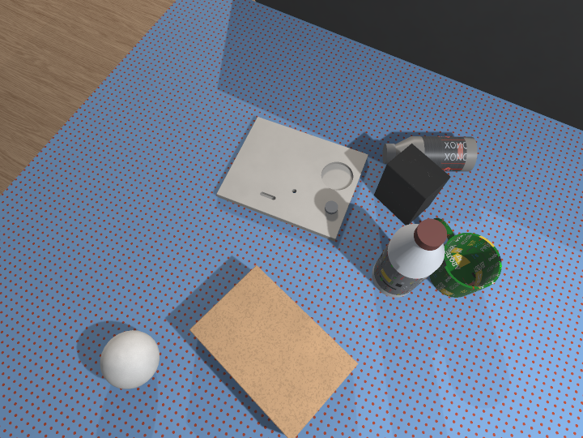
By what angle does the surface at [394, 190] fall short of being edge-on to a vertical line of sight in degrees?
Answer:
~0 deg
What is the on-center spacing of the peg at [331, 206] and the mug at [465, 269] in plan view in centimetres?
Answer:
~19.1 cm
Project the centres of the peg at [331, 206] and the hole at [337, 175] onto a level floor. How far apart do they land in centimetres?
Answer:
~5.5 cm
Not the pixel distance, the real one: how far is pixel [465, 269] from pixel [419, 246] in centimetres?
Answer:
~18.7 cm
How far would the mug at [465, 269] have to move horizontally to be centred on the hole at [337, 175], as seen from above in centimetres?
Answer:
~21.4 cm
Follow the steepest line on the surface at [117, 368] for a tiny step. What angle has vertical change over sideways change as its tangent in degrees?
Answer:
~23 deg
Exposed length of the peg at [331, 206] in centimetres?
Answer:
~0.6 cm
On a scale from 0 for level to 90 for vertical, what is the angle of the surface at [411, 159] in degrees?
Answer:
~0 deg
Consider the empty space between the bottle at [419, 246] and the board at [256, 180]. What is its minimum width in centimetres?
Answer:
~6.4 cm
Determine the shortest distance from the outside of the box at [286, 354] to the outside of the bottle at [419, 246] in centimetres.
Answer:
~9.9 cm
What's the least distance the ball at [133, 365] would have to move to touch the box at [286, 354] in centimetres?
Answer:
~4.5 cm
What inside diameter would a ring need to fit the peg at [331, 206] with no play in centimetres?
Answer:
~1.9 cm
